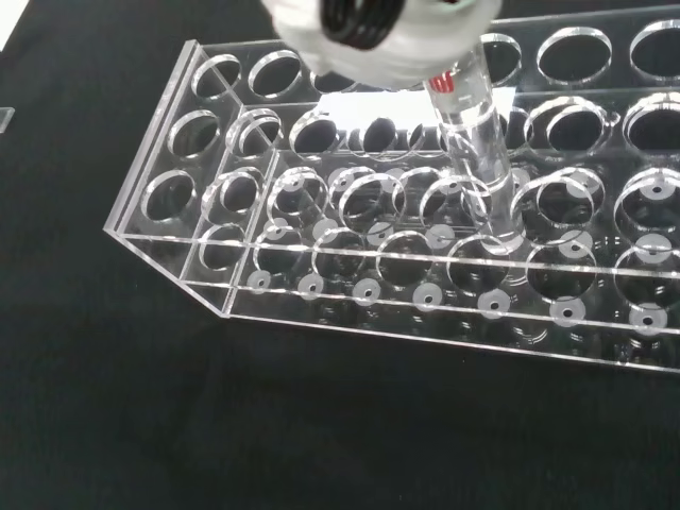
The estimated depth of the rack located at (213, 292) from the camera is 10.2 in.
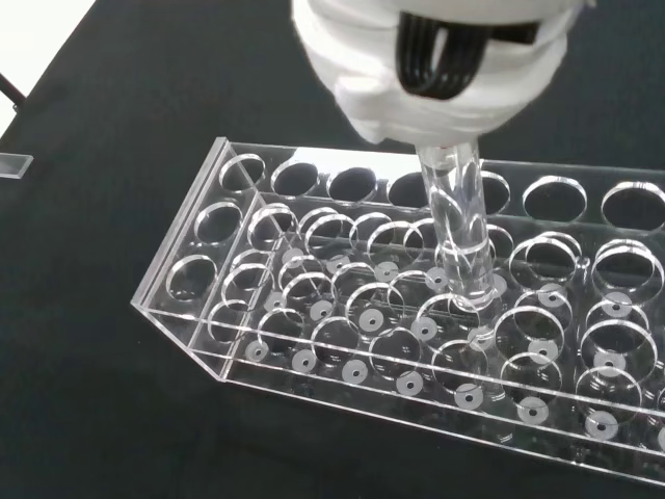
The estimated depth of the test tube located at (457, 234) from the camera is 7.2 in.
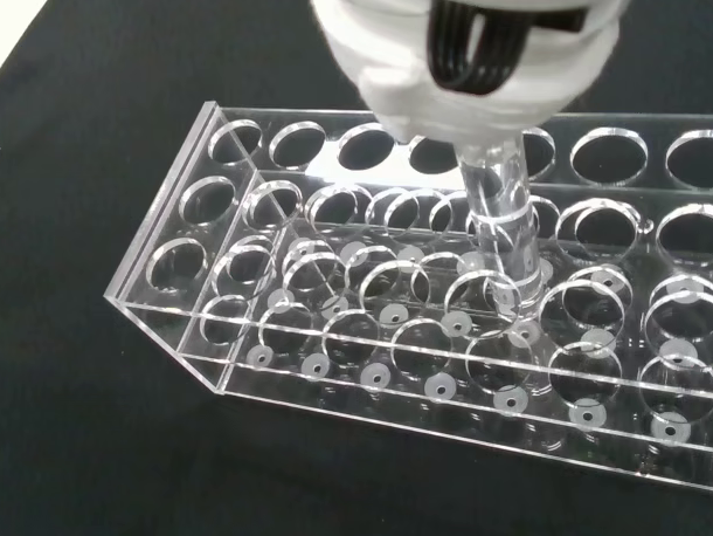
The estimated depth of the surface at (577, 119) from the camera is 7.9 in.
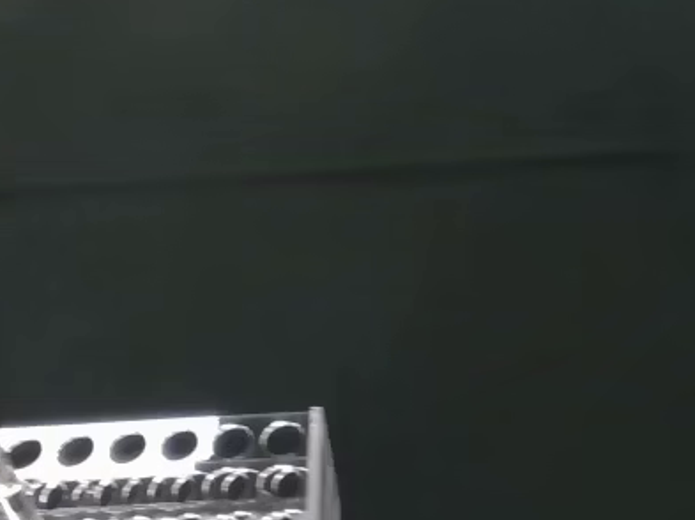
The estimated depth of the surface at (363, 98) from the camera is 31.5 in.
